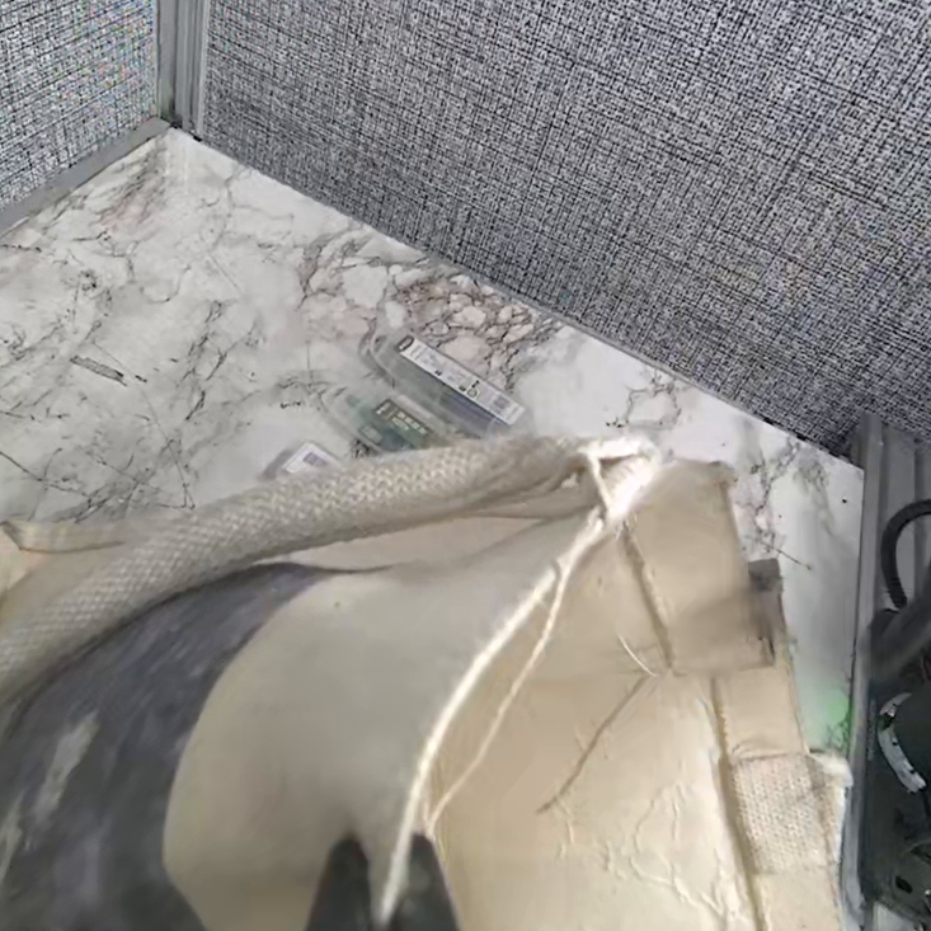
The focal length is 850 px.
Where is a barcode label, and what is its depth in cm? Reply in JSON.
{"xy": [421, 354], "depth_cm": 68.3}
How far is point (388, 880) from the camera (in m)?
0.08
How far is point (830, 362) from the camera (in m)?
0.71
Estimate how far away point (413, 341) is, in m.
0.69
